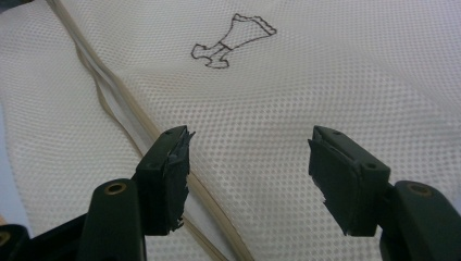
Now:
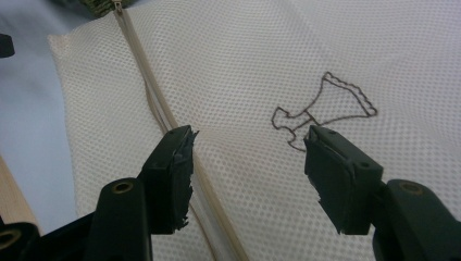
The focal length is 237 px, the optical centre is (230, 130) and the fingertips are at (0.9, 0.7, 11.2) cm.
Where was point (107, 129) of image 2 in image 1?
[40, 87]
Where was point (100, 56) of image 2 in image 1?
[30, 28]
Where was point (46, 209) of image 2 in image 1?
out of view
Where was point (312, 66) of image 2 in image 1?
[223, 12]
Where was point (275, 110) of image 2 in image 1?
[194, 46]
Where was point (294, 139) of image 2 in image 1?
[210, 62]
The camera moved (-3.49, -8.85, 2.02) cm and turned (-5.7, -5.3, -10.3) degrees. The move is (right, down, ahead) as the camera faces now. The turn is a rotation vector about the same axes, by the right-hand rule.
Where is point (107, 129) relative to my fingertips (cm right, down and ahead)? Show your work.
In image 1: (40, 87)
Lens distortion: small
Corrected for the turn = (40, 87) rotated by (5.7, 5.3, 10.3) degrees = (81, 35)
Disparity in y = 35 - 129 = -94 px
Pixels from centre = 35 - 130 = -95 px
Depth = (focal length * move down - pixels from centre * move ahead) / disparity = (237 * (-8.85) - (-95) * 2.02) / (-94) = (-2097.45 - (-191.9)) / (-94) = -1905.55 / (-94) = 20.3 cm
Right of the camera = (x - centre x) * depth / focal length = (107 - 230) * 20.3 / 237 = -10.5 cm
Down from the camera = (y - centre y) * depth / focal length = (129 - 130) * 20.3 / 237 = -0.1 cm
Offset = (right, down, depth) - fingertips = (-10.5, -0.1, 20.3) - (0.9, 0.7, 11.2) = (-11.4, -0.8, 9.1) cm
Between the fingers? no
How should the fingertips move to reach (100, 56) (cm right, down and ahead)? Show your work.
In image 1: (30, 28)
Lens distortion: small
Corrected for the turn = (30, 28) rotated by (5.7, 5.3, 10.3) degrees = (78, -26)
Disparity in y = -26 - 56 = -82 px
Pixels from centre = -26 - 130 = -156 px
Depth = (focal length * move down - pixels from centre * move ahead) / disparity = (237 * (-8.85) - (-156) * 2.02) / (-82) = (-2097.45 - (-315.12)) / (-82) = -1782.33 / (-82) = 21.7 cm
Right of the camera ~ -12.0 cm
Down from the camera ~ -6.9 cm
Offset = (right, down, depth) - fingertips = (-12.0, -6.9, 21.7) - (0.9, 0.7, 11.2) = (-12.9, -7.6, 10.5) cm
Between the fingers? no
